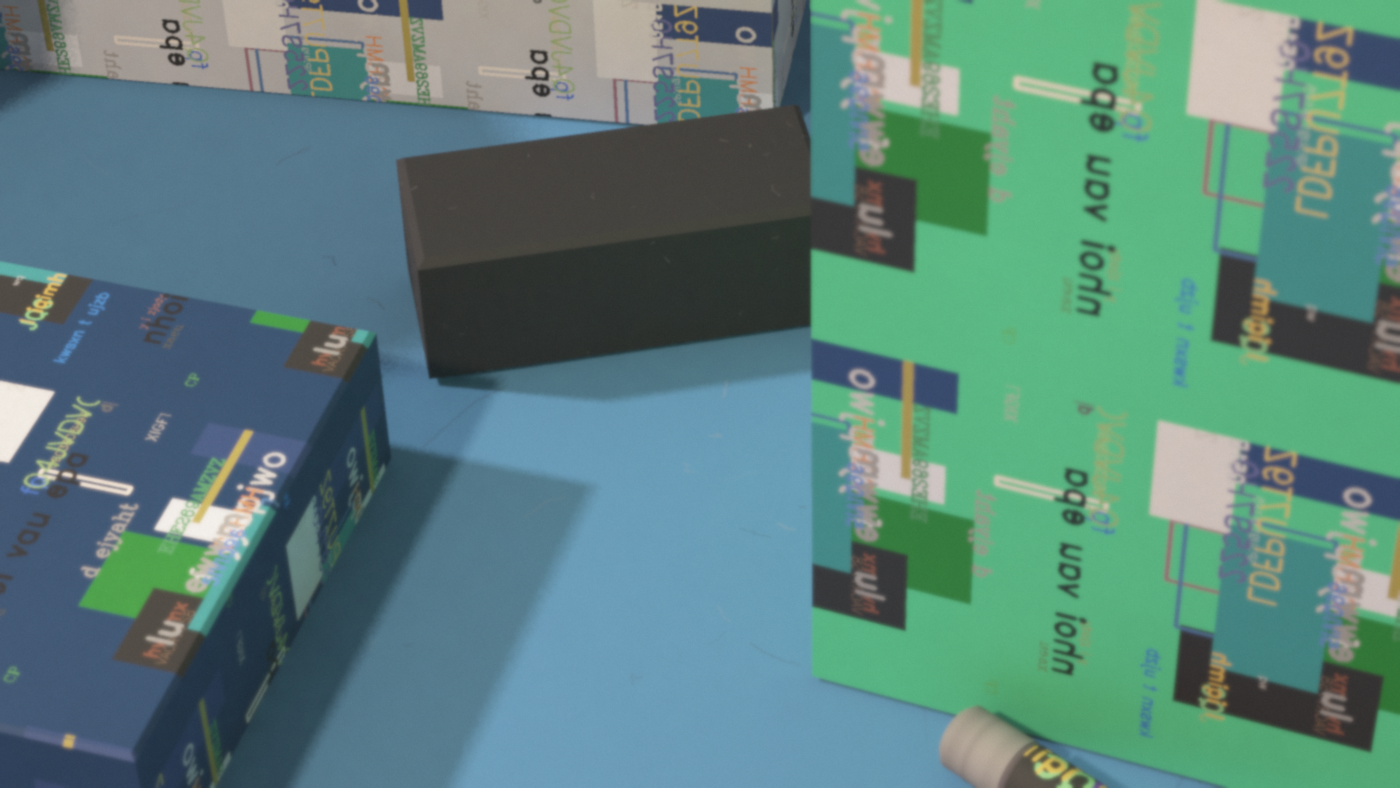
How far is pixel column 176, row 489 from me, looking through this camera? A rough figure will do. ~47 cm.
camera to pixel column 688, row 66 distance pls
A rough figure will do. ~56 cm.
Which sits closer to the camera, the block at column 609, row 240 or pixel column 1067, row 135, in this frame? Pixel column 1067, row 135.
